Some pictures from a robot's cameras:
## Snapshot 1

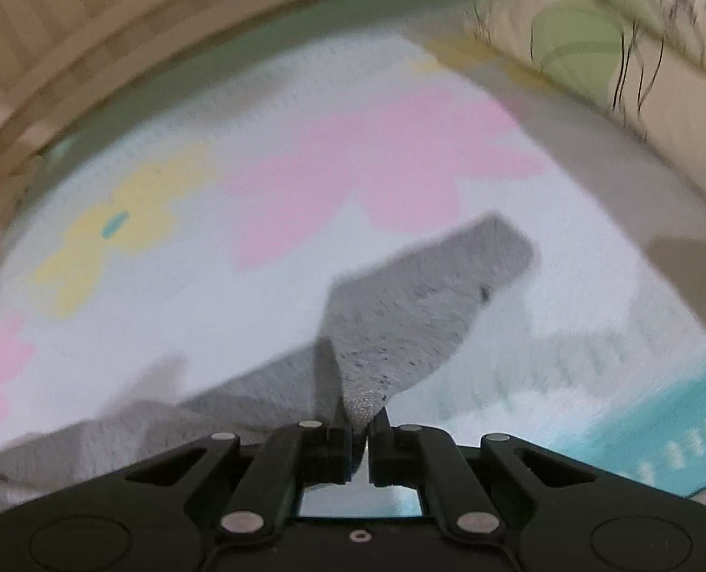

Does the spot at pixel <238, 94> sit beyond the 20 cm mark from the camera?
yes
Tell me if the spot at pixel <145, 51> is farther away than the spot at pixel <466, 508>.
yes
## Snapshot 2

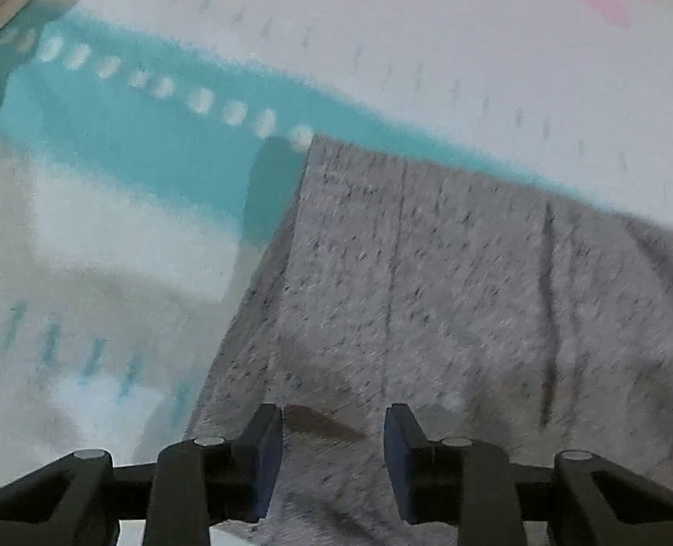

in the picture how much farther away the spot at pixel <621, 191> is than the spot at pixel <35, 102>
The spot at pixel <621, 191> is farther by 4.1 cm.
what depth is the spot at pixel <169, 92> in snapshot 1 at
Somewhere near 61.4 cm.
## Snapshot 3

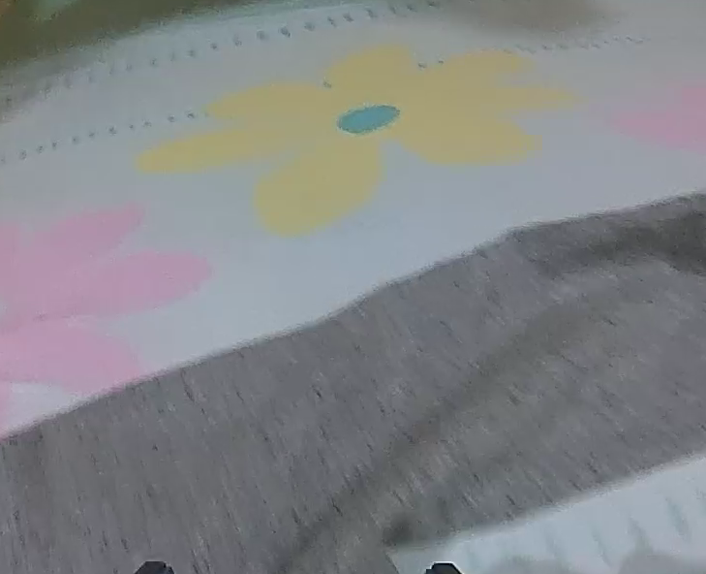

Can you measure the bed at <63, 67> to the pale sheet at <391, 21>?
Close to 35.1 cm.
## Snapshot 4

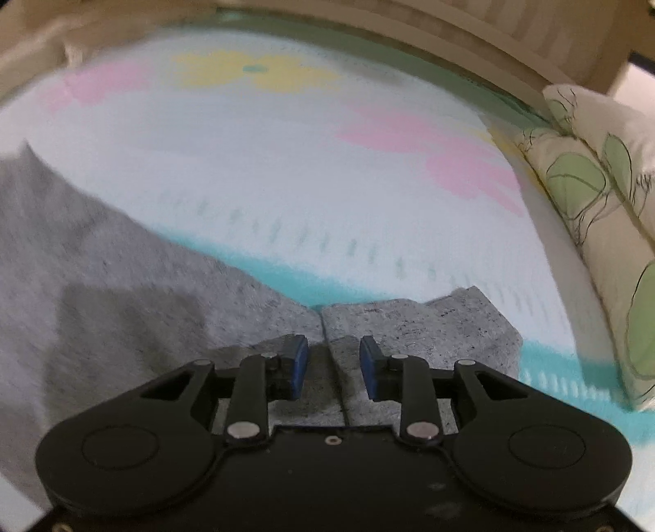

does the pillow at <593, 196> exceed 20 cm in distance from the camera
yes
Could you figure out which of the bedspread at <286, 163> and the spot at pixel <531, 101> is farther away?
That's the spot at pixel <531, 101>.
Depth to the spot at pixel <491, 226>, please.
The camera is 29.6 cm from the spot at pixel <491, 226>.
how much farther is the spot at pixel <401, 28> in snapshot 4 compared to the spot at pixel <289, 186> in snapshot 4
47.1 cm behind.
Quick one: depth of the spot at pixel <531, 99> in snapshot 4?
About 78.2 cm.
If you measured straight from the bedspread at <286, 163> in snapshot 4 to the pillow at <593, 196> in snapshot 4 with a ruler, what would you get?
Best guess: 42.7 cm.
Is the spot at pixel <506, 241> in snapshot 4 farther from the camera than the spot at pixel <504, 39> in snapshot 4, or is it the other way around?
The spot at pixel <504, 39> in snapshot 4 is deeper.
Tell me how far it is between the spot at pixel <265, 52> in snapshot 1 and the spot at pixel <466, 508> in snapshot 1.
About 69.2 cm, straight-line.
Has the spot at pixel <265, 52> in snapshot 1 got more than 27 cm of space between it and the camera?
yes
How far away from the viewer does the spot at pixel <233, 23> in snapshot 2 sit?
26.1 cm, roughly.
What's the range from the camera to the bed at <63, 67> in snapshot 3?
Roughly 71.7 cm.
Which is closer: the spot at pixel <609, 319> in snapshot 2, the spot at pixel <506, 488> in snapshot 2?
The spot at pixel <506, 488> in snapshot 2 is the nearer one.
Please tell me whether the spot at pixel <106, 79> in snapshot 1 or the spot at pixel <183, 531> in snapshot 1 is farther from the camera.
the spot at pixel <106, 79> in snapshot 1
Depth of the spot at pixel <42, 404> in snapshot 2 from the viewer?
I'd estimate 18.7 cm.
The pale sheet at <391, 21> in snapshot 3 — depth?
It's 69.0 cm away.
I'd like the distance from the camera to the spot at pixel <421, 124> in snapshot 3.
Approximately 52.5 cm.
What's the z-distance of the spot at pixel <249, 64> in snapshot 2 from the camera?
Approximately 25.2 cm.
